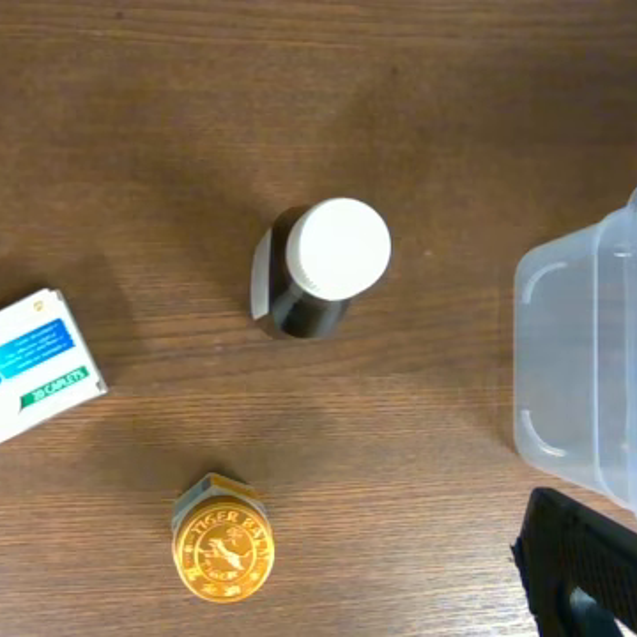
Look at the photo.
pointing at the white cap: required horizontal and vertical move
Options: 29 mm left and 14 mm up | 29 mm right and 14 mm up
29 mm right and 14 mm up
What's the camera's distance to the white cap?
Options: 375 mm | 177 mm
177 mm
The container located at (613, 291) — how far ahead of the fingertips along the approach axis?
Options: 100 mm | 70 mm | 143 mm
143 mm
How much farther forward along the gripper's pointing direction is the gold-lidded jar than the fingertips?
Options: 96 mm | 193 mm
96 mm
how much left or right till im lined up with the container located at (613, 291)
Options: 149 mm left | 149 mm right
149 mm right
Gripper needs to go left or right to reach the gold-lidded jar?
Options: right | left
left
